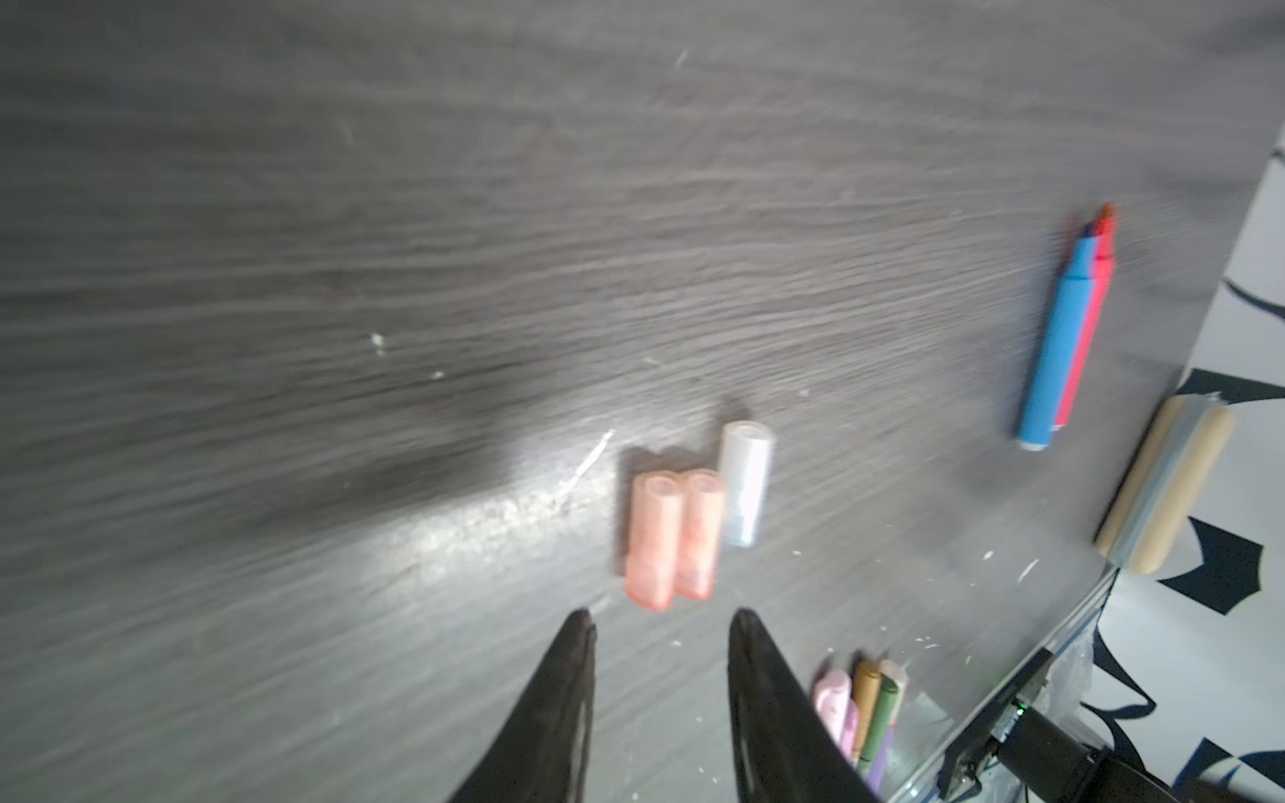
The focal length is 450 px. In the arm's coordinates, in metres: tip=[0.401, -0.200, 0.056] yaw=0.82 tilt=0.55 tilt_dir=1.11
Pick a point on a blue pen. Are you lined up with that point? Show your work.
Blue pen: at (1077, 282)
Where the gripper would land: (578, 532)
Gap right in the image ≈ 0.272 m
Gap up in the image ≈ 0.053 m
Image right, in the arm's axes = (cos(yaw), sin(yaw)) = (cos(0.82), sin(0.82)) = (0.682, 0.731)
Image up, in the arm's axes = (-sin(yaw), cos(yaw)) = (-0.731, 0.682)
Move = gap right × image right + gap up × image up = 0.272 × (0.682, 0.731) + 0.053 × (-0.731, 0.682) = (0.147, 0.235) m
Goal = tip + move = (0.401, -0.200) + (0.147, 0.235) = (0.548, 0.035) m
Distance to move = √(0.147² + 0.235²) = 0.277 m
Lined up (within 0.02 m)? 0.277 ≥ 0.02, so no
